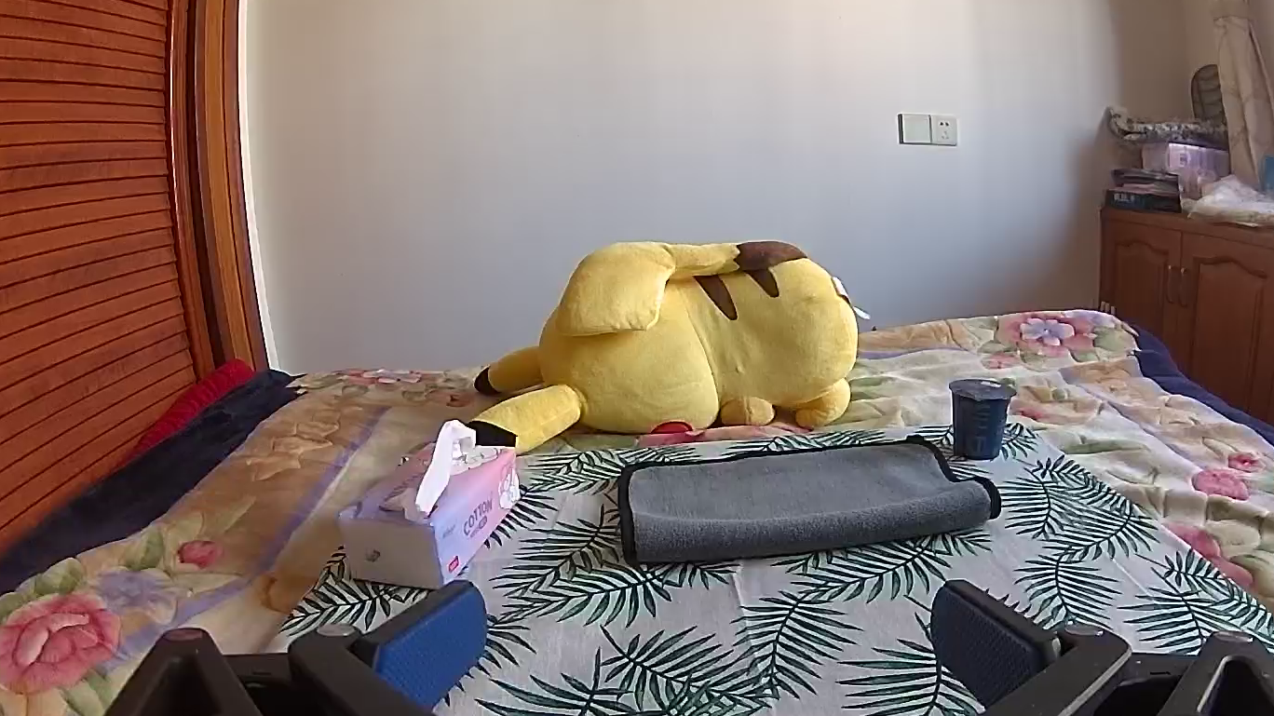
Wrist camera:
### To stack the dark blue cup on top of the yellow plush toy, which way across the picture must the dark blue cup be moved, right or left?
Left

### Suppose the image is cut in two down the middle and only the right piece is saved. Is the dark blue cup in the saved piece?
Yes

